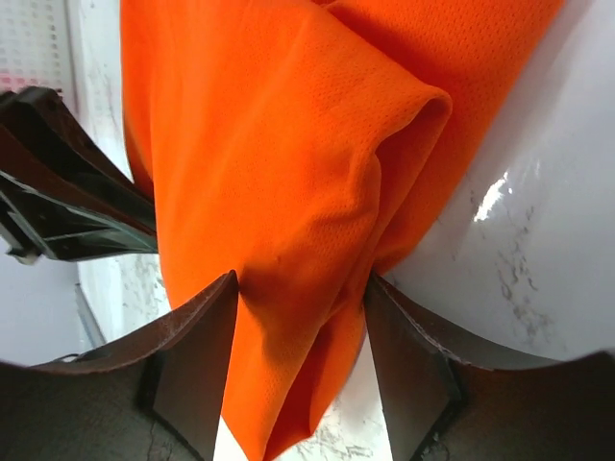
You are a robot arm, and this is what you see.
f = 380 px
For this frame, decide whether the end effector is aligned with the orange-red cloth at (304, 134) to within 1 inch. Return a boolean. False
